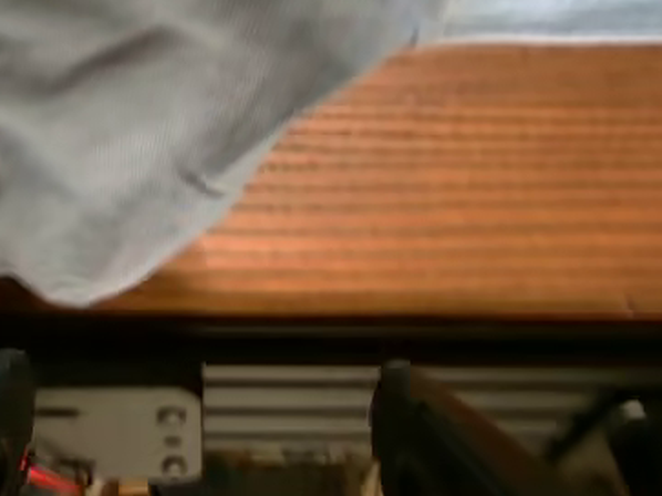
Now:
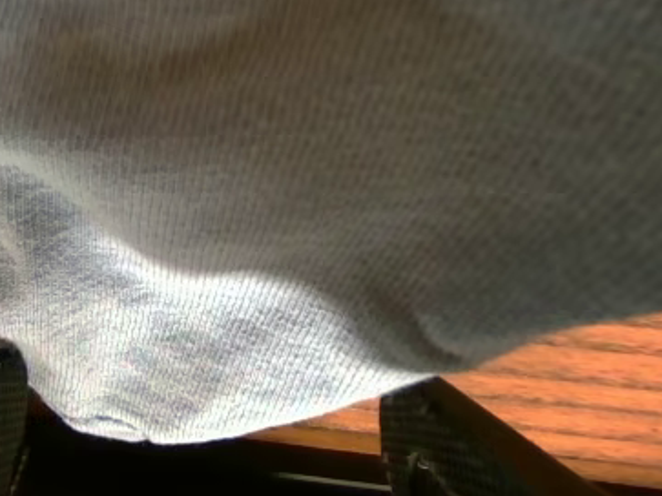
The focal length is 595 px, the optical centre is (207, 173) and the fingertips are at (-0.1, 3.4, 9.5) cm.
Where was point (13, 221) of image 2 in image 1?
out of view
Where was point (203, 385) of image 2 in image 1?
[111, 244]
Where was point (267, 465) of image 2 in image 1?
[185, 324]
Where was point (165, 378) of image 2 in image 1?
[91, 246]
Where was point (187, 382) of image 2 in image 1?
[102, 245]
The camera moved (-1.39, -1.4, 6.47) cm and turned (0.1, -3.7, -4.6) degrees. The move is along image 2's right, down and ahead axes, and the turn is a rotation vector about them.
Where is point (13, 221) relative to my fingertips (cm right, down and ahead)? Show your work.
In image 1: out of view, so can't triangulate
Depth ≈ 7.7 cm
Right of the camera = (x - centre x) · depth / focal length = (13 - 207) · 7.7 / 595 = -2.5 cm
Down from the camera = (y - centre y) · depth / focal length = (221 - 173) · 7.7 / 595 = 0.6 cm
Offset = (right, down, depth) - fingertips = (-2.5, 0.6, 7.7) - (-0.1, 3.4, 9.5) = (-2.4, -2.8, -1.8) cm
Is that point where the fingertips would close? no
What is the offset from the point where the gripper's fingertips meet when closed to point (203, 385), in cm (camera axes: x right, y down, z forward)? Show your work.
In image 1: (111, 244)
Lens distortion: small
Corrected for the turn = (111, 244) rotated by (-0.1, 3.7, 4.6) degrees = (145, 238)
Shift in y = 238 - 385 = -147 px
Pixels from centre = 238 - 173 = 65 px
Depth = (focal length · move down - pixels from centre · move ahead) / shift = (595 · (-1.4) - 65 · 6.47) / (-147) = (-833 - 420.55) / (-147) = -1253.55 / (-147) = 8.5 cm
Right of the camera = (x - centre x) · depth / focal length = (203 - 207) · 8.5 / 595 = -0.1 cm
Down from the camera = (y - centre y) · depth / focal length = (385 - 173) · 8.5 / 595 = 3.0 cm
Offset = (right, down, depth) - fingertips = (-0.1, 3.0, 8.5) - (-0.1, 3.4, 9.5) = (0.0, -0.4, -1.0) cm
Is that point where the fingertips would close? yes
